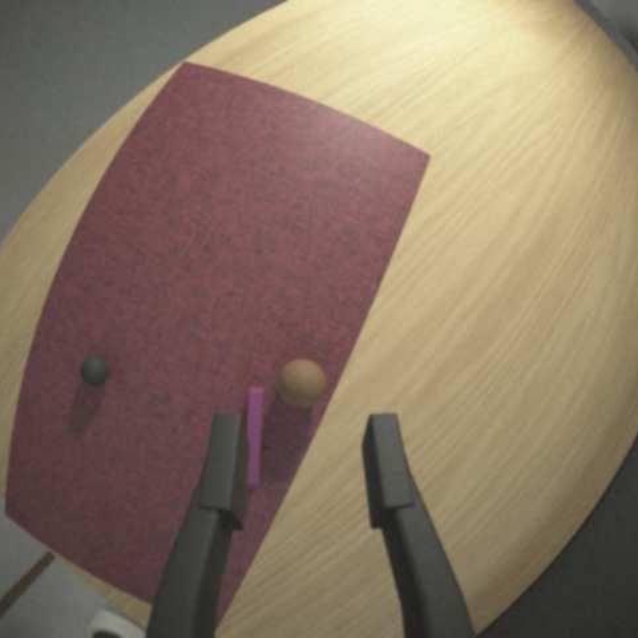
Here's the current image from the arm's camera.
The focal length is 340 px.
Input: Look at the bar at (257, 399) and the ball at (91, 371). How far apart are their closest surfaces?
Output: 13.3 centimetres
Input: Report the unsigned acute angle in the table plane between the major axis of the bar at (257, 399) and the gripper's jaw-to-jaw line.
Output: 85°
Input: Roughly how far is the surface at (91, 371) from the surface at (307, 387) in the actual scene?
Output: 19.0 centimetres
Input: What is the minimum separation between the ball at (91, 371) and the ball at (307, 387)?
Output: 15.7 centimetres
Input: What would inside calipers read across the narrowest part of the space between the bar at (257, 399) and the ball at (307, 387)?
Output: 1.3 centimetres
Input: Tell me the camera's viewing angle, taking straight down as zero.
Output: 7°
